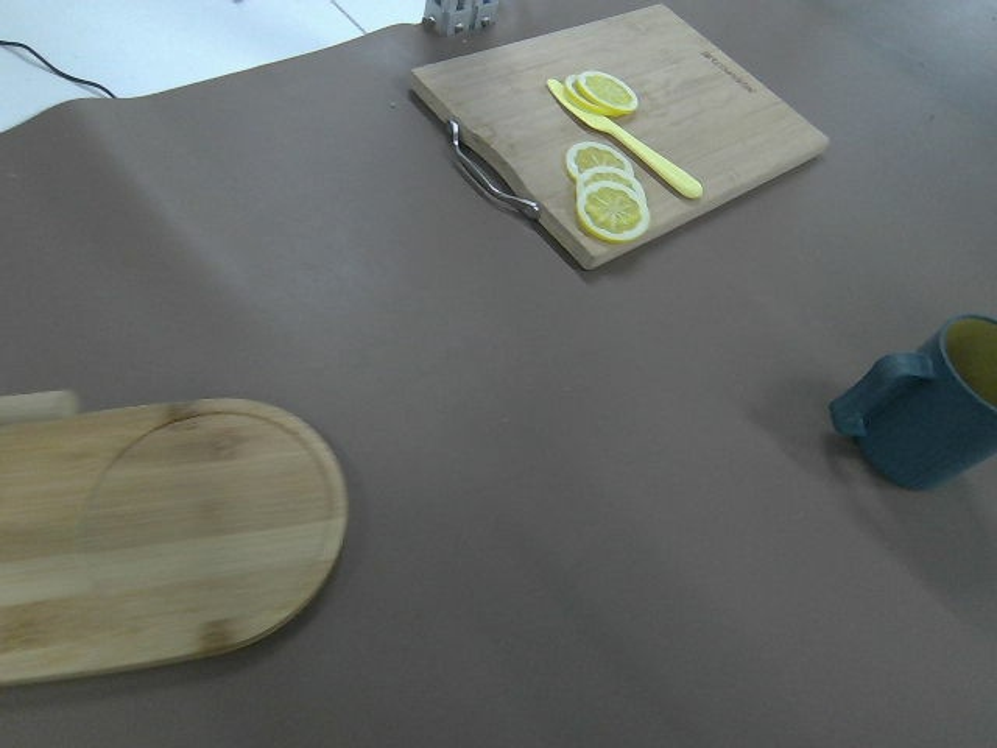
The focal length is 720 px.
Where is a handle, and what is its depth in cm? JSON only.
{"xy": [894, 373], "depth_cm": 45.0}
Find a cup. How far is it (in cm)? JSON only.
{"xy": [919, 413], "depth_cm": 45.8}
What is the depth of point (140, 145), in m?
0.516
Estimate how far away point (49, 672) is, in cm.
31.7
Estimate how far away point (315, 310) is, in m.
0.469
